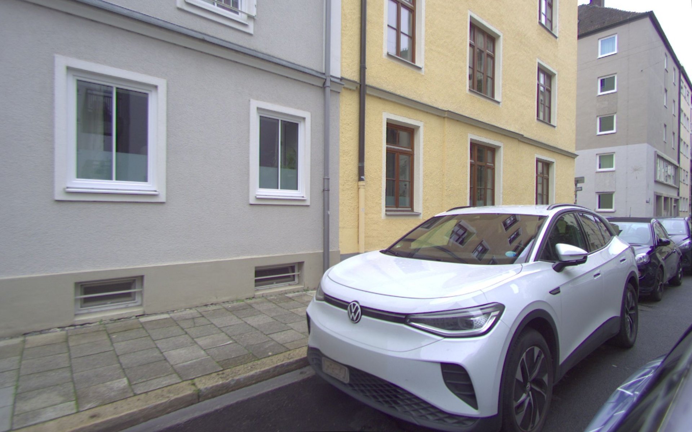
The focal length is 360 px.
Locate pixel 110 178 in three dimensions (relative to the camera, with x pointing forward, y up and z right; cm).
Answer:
(452, 41, -292)

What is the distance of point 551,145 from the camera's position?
13.4 meters

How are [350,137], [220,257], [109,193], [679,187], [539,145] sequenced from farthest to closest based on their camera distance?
[679,187], [539,145], [350,137], [220,257], [109,193]

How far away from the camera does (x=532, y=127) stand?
1234 centimetres

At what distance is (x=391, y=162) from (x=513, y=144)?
501cm

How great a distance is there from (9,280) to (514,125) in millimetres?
12369

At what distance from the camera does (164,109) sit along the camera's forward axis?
189 inches

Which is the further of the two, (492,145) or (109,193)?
(492,145)

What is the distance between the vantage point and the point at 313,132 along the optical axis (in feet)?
21.1

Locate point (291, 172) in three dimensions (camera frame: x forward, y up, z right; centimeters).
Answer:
(640, 68, -89)

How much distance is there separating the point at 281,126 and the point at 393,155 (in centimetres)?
353

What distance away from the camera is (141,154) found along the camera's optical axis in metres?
4.70

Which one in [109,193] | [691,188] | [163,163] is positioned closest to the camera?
[109,193]

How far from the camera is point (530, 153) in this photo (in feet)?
40.2

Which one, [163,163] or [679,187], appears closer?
[163,163]

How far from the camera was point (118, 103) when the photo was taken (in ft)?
14.8

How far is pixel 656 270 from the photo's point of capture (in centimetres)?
624

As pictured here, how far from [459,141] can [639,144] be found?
23.3 metres

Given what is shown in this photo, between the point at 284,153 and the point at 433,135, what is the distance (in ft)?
12.7

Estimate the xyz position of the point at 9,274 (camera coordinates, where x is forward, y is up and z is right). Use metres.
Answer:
(3.84, -0.65, -3.56)

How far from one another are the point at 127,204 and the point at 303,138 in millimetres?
2960

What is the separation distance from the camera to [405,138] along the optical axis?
28.8 feet

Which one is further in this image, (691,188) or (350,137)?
(691,188)
